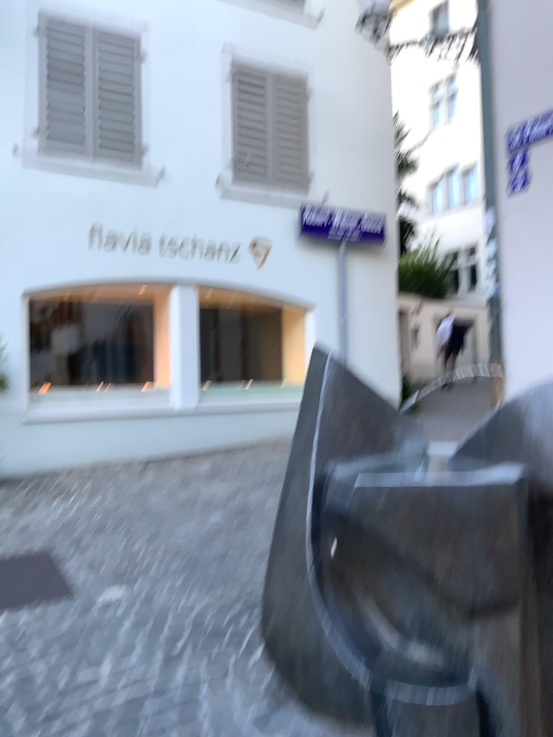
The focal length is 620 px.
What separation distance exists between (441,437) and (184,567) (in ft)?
6.09

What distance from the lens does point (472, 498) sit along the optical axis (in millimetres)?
1642

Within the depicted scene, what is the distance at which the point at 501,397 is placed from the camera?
185cm

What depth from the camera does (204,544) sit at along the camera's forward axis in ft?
11.9

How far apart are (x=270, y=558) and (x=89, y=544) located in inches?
82.0

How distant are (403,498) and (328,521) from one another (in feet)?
0.91

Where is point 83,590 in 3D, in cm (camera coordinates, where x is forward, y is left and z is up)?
(318, 99, -119)

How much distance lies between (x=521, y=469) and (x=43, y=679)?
1.92 metres

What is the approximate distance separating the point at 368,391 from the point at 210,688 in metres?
1.21

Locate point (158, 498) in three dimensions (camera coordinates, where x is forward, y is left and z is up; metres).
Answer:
(4.36, 0.83, -0.97)

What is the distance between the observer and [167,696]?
7.24 ft

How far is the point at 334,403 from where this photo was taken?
83.4 inches

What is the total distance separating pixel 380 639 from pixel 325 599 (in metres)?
0.22

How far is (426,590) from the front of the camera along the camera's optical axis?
1623 millimetres

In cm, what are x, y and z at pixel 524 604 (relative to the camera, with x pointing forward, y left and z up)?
(168, -68, -67)

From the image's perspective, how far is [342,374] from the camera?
2.19 metres

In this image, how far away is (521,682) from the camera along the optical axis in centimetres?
166

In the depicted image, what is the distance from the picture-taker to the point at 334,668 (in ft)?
6.24
